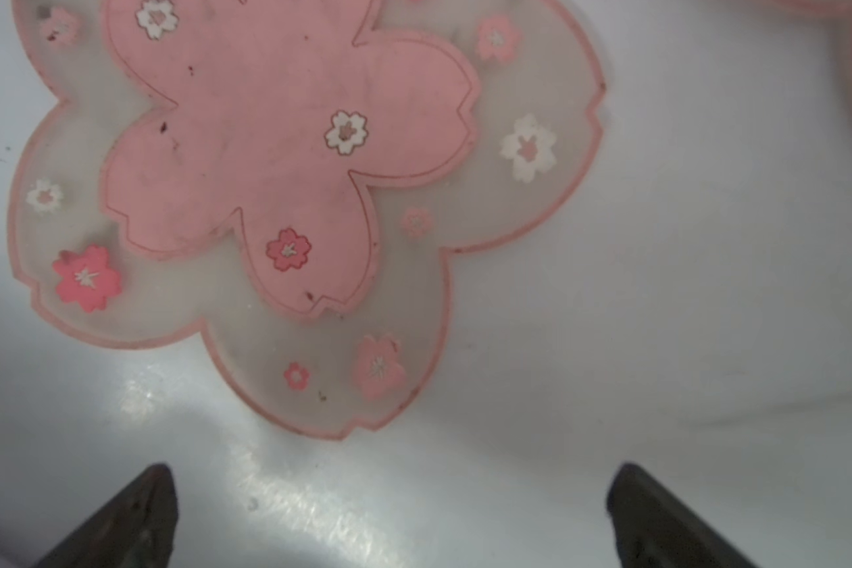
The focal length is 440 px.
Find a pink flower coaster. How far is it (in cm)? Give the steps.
Pixel: (323, 118)
Edges: (24, 151), (595, 151)
Size in the image = 595 - 24 = 571 px
Actual size ≈ 15.1 cm
Depth = focal length · actual size / size in the image = 440 · 15.1 / 571 = 11.6 cm
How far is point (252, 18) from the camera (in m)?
0.115
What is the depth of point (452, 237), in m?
0.113
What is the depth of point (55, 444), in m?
0.124
